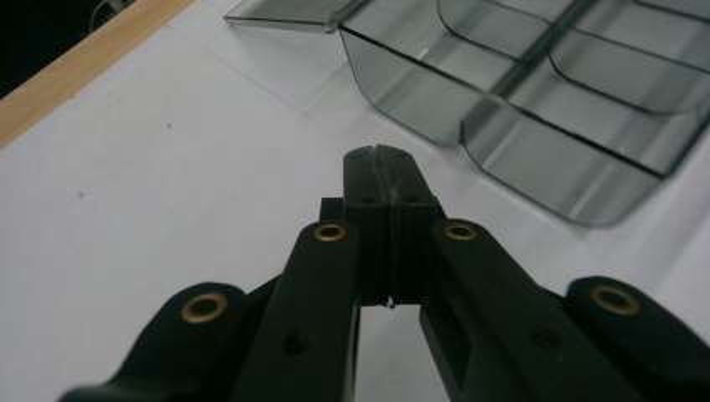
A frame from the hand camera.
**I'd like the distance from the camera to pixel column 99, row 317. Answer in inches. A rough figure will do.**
6 in.

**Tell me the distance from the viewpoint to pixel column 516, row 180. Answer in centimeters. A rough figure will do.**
14 cm.

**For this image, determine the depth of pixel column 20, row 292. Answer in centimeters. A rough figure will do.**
17 cm.

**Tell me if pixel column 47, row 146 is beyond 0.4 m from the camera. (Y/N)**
N.

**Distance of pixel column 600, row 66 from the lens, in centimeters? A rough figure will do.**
16 cm.

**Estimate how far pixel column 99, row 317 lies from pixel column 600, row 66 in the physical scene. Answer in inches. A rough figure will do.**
10 in.

